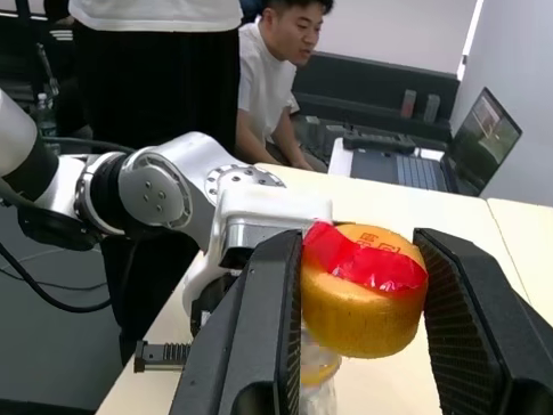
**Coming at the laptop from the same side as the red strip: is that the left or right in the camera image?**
Left

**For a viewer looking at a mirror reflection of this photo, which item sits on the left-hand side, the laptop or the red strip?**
The laptop

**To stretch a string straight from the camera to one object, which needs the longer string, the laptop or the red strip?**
The laptop

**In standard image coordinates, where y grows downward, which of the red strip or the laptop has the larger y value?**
The red strip

